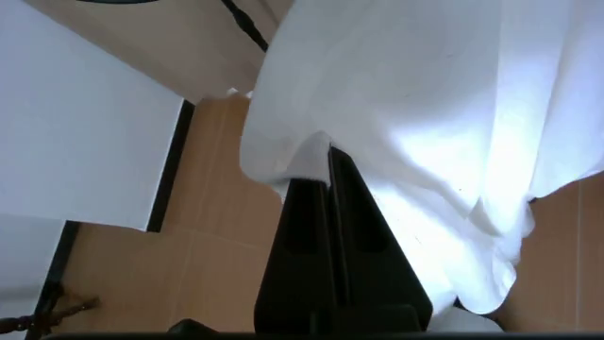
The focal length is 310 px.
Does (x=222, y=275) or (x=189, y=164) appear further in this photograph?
(x=189, y=164)

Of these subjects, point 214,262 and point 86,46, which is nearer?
point 86,46

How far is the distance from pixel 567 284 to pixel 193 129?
1.838 m

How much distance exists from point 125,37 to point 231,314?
50.47 inches

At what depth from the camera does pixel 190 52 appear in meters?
1.290

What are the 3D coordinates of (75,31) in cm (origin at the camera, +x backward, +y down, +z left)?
(-120.4, -55.1, 88.7)

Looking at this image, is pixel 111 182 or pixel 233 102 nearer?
pixel 111 182

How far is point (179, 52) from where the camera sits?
4.256ft

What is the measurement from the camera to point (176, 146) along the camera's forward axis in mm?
1741

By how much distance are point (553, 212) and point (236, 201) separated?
1341mm

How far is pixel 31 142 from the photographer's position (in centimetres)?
114.1

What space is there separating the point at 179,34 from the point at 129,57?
346 mm

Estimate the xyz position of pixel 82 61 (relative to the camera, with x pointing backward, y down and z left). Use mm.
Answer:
(-1244, -446, 885)

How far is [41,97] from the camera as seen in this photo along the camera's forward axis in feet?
3.783

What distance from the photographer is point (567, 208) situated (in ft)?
3.395

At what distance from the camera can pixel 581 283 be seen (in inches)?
37.96

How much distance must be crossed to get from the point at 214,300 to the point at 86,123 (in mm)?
988

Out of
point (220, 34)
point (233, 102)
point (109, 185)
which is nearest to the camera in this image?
point (220, 34)

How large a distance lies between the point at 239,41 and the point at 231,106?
2.100ft

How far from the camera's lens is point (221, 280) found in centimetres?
151.5

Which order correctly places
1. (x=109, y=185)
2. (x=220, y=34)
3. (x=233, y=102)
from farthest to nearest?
(x=233, y=102) > (x=109, y=185) > (x=220, y=34)

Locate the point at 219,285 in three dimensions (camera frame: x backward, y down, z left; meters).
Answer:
(-1.509, 0.561, 0.394)

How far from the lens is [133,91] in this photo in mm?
1455
